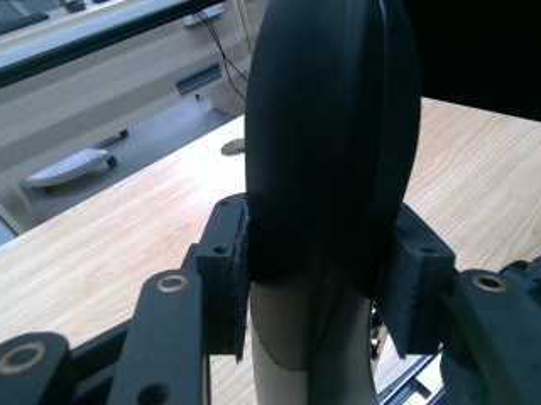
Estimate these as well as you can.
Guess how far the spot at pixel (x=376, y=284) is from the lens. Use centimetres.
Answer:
8.7 cm.
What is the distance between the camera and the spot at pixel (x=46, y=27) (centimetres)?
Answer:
120.1 cm.
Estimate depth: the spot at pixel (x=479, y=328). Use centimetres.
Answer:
5.9 cm.
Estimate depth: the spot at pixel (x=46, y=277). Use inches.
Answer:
16.2 in.
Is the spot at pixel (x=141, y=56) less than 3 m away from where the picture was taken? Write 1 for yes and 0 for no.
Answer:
1
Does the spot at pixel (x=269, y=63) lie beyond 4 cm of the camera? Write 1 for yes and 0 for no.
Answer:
1
